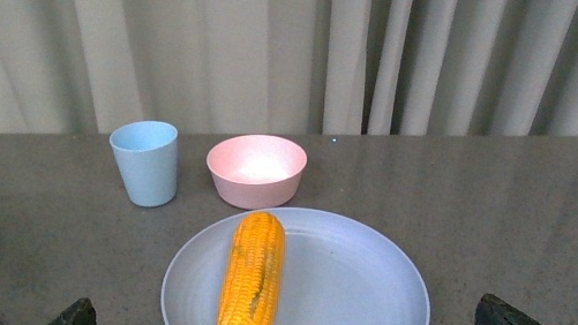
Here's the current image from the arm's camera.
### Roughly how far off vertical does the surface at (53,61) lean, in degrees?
3 degrees

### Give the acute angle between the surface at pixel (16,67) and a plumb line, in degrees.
7 degrees

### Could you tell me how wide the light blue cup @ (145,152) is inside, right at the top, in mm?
73 mm

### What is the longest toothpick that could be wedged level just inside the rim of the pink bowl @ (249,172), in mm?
112 mm

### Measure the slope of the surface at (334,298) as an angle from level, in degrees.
1 degree

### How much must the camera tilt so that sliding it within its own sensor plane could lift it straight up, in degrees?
28 degrees

